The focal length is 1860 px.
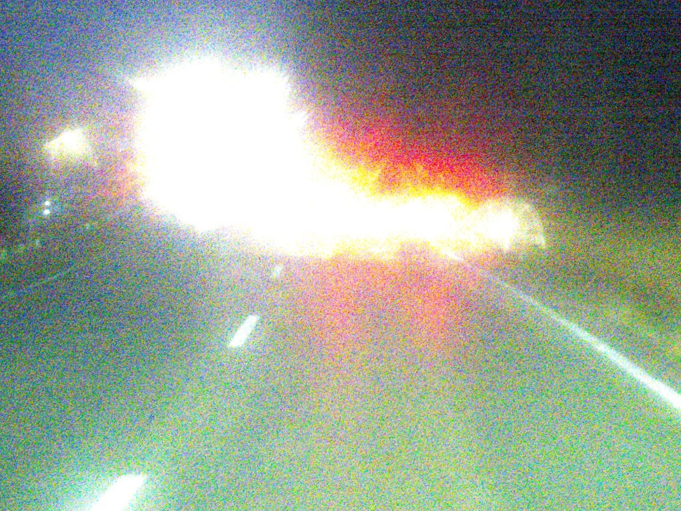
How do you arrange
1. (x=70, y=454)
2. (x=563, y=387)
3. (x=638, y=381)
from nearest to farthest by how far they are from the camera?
(x=70, y=454)
(x=563, y=387)
(x=638, y=381)

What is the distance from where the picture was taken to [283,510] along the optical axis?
8925mm

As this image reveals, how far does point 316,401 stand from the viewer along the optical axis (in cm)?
1348

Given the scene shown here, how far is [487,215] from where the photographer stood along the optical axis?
30.2 m

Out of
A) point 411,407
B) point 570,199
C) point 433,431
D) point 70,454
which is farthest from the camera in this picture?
point 570,199

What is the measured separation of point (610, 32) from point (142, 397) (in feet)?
123

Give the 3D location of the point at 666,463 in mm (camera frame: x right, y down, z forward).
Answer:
(1796, 1143, 10246)

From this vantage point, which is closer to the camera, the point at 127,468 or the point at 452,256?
the point at 127,468

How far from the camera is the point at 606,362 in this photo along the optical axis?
1669cm

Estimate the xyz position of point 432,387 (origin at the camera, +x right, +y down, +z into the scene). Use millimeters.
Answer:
(700, 994, 14114)

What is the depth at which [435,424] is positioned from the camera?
12.2 m

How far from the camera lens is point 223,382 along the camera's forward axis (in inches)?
558

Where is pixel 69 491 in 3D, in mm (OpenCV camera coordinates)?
(-1371, 1187, 9492)

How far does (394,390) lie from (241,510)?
17.5ft

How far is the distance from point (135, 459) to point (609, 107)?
46.9m

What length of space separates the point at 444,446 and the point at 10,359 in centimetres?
605

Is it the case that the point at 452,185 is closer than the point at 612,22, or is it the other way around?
the point at 452,185

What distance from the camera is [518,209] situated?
37.0 metres

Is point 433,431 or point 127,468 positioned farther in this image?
point 433,431

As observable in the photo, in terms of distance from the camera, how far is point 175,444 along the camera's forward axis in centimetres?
1130

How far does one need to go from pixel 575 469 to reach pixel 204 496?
220 cm

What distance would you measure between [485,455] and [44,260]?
68.9 ft

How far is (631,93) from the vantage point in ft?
164
